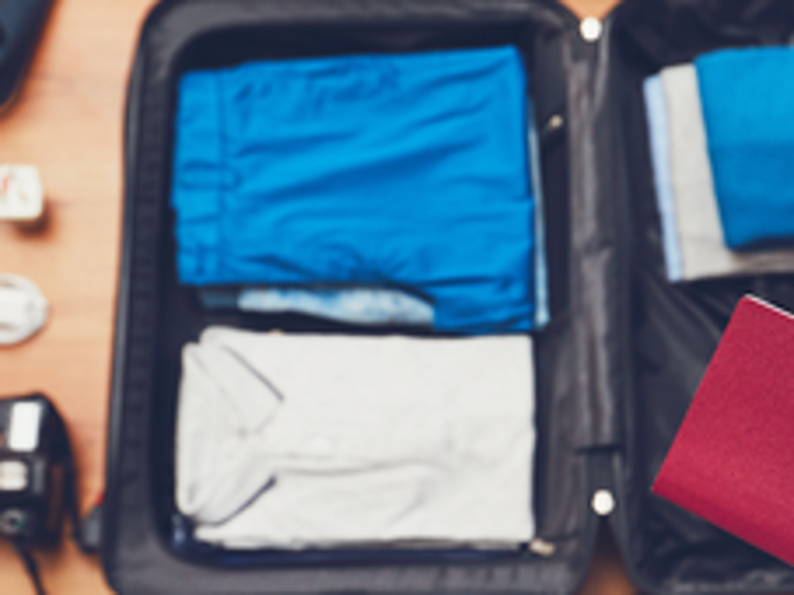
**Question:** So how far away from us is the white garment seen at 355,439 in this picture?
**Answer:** About 106.3 cm.

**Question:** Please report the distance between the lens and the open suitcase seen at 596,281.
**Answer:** About 107.7 cm.

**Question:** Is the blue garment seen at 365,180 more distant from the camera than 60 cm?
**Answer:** Yes.

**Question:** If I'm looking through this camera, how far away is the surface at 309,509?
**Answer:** About 106.3 cm.

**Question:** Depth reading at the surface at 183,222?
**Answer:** About 107.1 cm.

